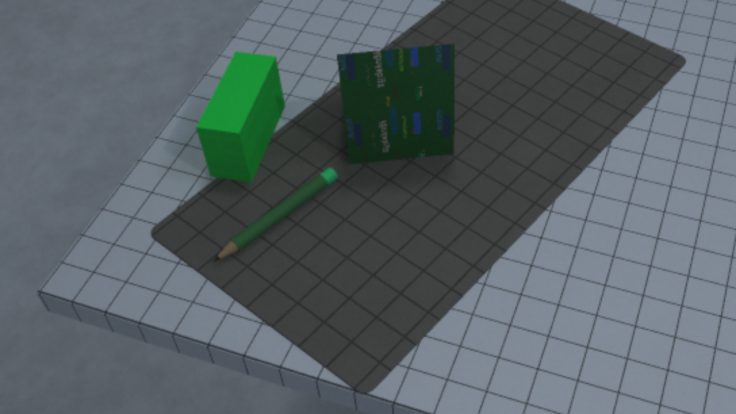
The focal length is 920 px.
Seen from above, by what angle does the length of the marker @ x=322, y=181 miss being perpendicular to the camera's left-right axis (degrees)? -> 51
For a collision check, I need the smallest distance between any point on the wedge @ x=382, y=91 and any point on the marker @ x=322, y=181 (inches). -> 0.8
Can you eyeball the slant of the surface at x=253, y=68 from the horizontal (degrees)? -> 0
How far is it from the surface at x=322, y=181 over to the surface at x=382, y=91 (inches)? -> 3.7
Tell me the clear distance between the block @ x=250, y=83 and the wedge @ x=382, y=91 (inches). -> 2.1
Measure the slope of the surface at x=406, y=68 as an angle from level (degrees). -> 90
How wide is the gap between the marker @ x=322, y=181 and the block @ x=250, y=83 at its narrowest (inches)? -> 1.6
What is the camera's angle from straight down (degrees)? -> 41
